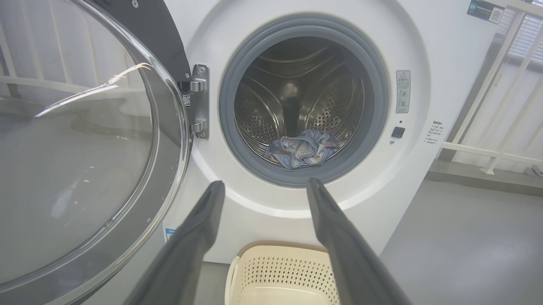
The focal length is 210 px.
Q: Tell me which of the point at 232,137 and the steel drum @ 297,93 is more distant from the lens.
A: The steel drum @ 297,93.
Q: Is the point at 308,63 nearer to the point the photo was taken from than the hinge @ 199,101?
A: No.
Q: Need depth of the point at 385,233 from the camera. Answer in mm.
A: 530mm.
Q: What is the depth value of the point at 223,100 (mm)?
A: 392mm.
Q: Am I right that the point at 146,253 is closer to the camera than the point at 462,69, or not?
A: No.
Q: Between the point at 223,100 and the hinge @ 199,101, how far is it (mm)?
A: 45mm.
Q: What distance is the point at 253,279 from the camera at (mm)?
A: 557mm.
